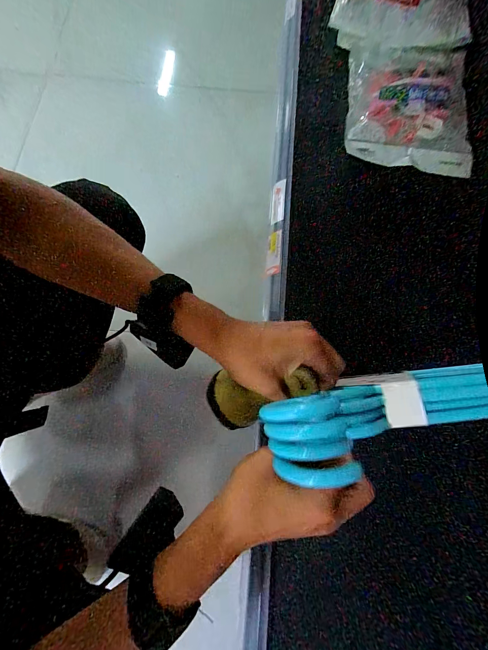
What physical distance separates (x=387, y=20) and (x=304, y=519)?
3.789 feet

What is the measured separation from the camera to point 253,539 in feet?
0.738

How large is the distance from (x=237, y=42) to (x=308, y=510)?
640 millimetres

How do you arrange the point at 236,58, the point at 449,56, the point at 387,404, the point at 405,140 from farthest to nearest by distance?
the point at 449,56
the point at 405,140
the point at 236,58
the point at 387,404

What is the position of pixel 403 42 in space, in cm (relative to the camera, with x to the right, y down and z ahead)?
(42.2, -74.6, 77.0)

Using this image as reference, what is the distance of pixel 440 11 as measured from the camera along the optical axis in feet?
2.404

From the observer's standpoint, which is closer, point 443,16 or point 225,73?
point 225,73

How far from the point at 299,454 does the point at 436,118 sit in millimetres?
837

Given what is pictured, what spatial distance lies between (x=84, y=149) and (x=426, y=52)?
0.932 m

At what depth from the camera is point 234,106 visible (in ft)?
2.094

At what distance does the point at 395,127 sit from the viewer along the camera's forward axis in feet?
2.200

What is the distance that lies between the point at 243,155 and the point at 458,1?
2.050 ft

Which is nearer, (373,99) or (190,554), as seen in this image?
(190,554)

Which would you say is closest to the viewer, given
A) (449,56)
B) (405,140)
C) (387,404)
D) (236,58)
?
(387,404)

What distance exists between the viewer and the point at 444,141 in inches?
26.38

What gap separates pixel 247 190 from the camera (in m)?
0.869

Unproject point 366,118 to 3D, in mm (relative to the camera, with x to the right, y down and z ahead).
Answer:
(277, -466, 657)

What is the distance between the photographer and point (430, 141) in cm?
67.6

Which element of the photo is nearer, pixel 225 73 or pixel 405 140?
pixel 225 73

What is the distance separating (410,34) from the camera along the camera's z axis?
2.531ft

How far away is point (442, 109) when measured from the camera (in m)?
0.692

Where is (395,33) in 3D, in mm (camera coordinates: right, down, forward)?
(410, -787, 787)

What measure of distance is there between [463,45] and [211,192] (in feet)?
2.443
